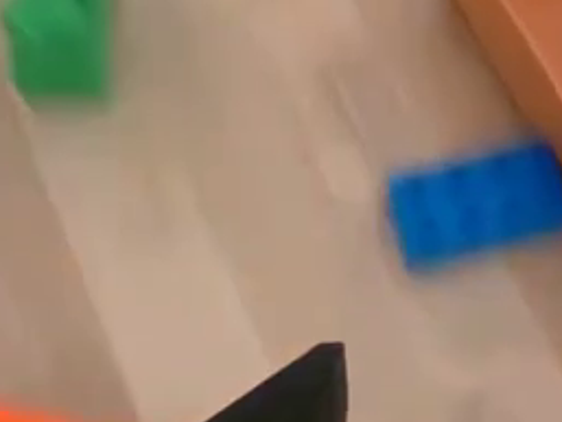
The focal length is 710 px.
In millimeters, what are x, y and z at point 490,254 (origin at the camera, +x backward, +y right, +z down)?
(-254, 78, 16)

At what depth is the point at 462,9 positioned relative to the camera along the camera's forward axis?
0.950ft

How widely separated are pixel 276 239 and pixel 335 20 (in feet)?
0.32

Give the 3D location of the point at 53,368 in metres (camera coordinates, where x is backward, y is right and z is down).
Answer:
(-0.248, -0.073, 0.052)

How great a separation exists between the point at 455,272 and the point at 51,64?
0.16 m

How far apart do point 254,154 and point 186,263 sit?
1.91 inches

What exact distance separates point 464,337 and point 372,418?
0.141ft

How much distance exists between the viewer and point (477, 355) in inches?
9.44

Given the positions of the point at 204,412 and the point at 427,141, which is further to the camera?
the point at 427,141

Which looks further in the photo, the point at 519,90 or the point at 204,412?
the point at 519,90

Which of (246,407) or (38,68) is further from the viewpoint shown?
(38,68)

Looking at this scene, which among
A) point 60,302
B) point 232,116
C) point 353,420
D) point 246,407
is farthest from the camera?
point 232,116

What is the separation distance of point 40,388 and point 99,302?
0.107 feet

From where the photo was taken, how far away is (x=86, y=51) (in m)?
0.27

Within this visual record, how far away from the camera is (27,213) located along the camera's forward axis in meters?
0.27

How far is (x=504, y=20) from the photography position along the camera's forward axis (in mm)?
244

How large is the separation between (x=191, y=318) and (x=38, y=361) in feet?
0.17

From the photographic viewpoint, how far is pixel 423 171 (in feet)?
0.81

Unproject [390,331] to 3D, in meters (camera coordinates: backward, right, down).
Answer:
(-0.245, 0.039, 0.042)

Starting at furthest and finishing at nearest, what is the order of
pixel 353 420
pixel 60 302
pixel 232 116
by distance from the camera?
1. pixel 232 116
2. pixel 60 302
3. pixel 353 420

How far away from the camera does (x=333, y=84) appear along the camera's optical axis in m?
0.29

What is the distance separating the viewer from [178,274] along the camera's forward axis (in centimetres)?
25.9

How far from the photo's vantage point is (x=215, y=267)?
259mm
